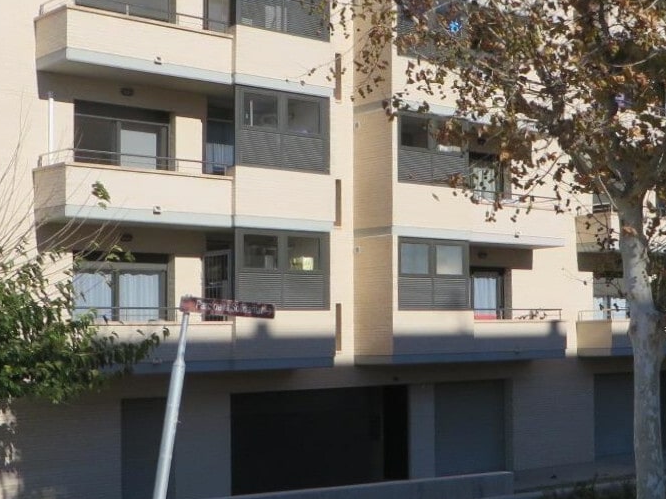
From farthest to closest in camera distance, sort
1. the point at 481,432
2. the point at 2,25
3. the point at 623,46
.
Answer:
the point at 481,432, the point at 2,25, the point at 623,46

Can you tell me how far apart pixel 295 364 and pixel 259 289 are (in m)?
1.76

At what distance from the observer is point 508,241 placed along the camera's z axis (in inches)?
1252

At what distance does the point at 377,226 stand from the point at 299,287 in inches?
103

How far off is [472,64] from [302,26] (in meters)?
13.1

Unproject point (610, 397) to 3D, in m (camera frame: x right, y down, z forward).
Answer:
(7.26, 3.86, 37.07)

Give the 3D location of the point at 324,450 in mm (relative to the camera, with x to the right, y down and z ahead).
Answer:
(-163, 4192, 30168)

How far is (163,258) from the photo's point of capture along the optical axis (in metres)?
27.3

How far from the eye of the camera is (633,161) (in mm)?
15244

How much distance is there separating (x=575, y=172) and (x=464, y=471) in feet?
56.5

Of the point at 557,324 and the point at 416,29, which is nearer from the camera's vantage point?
the point at 416,29

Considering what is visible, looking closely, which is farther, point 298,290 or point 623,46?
point 298,290

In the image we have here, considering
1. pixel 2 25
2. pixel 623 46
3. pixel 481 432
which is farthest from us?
pixel 481 432

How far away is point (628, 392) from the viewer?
123 feet

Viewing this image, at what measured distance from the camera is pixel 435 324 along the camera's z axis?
3006 centimetres

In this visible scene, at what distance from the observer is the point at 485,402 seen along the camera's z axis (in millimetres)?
33416

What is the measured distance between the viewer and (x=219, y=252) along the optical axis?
27.6 meters

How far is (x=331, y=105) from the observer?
28791 millimetres

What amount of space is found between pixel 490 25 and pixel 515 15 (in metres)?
0.30

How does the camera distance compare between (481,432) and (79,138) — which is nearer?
(79,138)

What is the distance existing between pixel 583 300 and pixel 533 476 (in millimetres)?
5055

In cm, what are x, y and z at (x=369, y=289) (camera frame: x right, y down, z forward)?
(77, 82, 2969)

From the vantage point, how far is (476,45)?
15662 millimetres
